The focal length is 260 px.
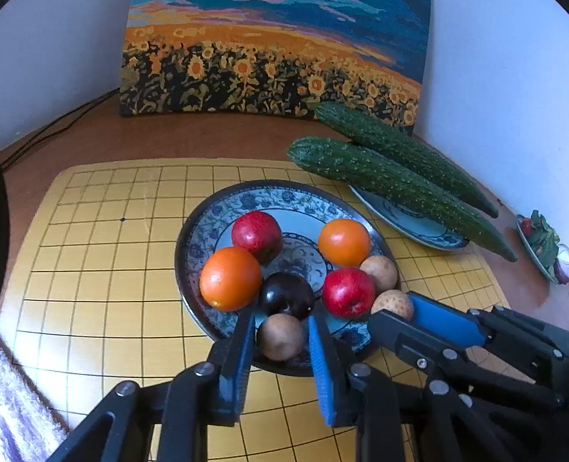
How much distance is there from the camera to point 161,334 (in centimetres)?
12.1

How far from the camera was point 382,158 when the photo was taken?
0.20 metres

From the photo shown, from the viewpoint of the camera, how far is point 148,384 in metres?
0.10

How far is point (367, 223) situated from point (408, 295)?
7.6 cm

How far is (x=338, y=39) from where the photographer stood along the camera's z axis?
0.31 m

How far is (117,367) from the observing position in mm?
101

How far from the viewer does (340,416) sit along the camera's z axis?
2.40 inches

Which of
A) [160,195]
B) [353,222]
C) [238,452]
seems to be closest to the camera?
[238,452]

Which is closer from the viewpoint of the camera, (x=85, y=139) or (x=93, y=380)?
(x=93, y=380)

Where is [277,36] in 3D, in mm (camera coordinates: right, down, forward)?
(-8, -273, 288)

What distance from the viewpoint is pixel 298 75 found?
1.076ft

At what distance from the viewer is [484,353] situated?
6.22 inches

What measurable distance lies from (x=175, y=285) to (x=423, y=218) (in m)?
0.24

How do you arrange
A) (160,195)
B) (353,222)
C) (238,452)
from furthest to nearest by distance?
(160,195)
(353,222)
(238,452)

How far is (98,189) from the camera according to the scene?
0.18 m

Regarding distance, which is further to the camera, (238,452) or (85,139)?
(85,139)

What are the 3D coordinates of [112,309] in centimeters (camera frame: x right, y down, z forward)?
(-10.0, 4.3, 12.1)

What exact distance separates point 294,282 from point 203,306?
0.05 metres

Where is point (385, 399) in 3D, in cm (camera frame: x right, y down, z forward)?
(3.0, 4.8, 5.9)

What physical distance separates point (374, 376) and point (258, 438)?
0.07m

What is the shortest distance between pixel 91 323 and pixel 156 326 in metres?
0.04

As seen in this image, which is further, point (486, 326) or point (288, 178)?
point (288, 178)

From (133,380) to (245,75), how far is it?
0.35 m
